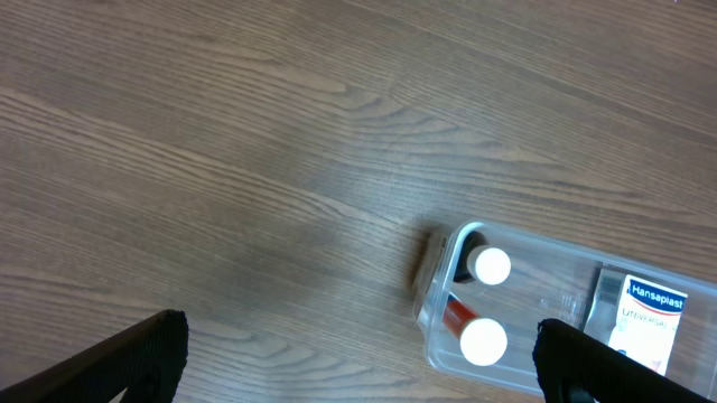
1. Which vertical rule-of-thirds line is the container at <553, 287> farther from: right or left?
A. left
B. right
A.
2. To get the white cap at <484, 337> out of the picture by the longest sideways route, do I slide it right or left?
A. right
B. left
B.
3. If a hook dragged the white cap at <484, 337> horizontally until it lined up with the picture's centre, would it move right or left?
A. right
B. left
B.
